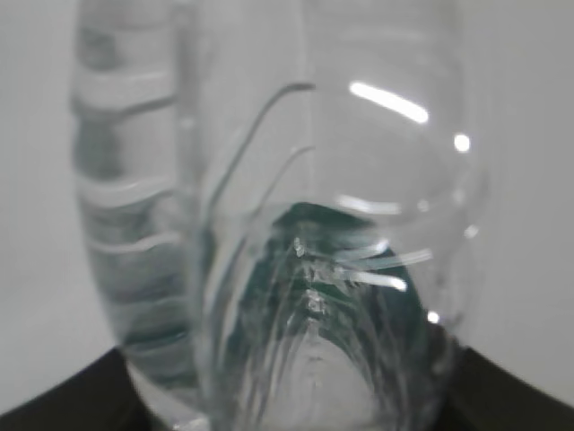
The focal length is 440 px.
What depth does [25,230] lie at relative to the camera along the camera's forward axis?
185 mm

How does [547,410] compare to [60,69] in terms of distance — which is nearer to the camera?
[547,410]

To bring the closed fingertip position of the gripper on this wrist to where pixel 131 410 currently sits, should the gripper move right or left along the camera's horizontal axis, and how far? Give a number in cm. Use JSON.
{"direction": "left", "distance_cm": 2.2}

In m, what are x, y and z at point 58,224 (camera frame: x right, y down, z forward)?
(-0.106, 0.011, 0.204)

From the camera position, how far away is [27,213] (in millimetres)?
186

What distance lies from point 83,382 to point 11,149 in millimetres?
139

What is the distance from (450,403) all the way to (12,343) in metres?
0.18

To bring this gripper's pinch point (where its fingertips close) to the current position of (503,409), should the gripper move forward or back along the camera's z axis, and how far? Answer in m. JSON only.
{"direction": "back", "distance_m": 0.058}

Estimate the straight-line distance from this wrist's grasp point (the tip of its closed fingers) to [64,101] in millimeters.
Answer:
151

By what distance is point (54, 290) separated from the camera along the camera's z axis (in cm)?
20.1

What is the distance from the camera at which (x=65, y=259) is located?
20.7 centimetres

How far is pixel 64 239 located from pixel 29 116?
0.188 feet

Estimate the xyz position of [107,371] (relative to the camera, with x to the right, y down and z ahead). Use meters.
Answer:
(-0.031, 0.029, 0.076)

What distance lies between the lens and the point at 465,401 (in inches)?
2.55

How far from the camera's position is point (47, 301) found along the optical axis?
0.648 ft

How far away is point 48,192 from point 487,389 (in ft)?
0.63

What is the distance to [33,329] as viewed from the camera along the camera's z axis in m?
0.19

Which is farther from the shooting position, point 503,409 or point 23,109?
point 23,109

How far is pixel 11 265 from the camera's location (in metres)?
0.18

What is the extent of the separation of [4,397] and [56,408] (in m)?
0.14

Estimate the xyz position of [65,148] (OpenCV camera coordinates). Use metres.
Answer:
(-0.104, -0.023, 0.207)

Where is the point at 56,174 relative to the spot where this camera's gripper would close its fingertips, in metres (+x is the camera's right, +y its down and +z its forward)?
(-0.104, -0.036, 0.080)

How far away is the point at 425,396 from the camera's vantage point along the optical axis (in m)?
0.08

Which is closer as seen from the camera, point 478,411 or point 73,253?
point 478,411
